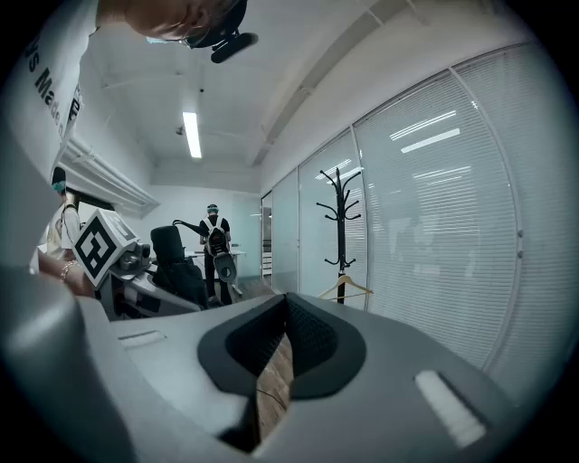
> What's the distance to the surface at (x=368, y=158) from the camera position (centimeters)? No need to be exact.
126 cm
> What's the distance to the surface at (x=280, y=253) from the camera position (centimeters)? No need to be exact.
308 cm
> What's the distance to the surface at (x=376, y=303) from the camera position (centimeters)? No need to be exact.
117 cm
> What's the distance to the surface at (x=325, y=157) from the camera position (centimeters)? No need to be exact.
184 cm
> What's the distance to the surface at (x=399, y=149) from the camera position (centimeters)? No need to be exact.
96 cm
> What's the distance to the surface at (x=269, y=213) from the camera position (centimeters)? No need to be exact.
387 cm
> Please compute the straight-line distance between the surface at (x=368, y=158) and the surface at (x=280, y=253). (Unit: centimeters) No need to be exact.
249 cm
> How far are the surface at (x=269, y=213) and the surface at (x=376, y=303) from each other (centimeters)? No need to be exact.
329 cm
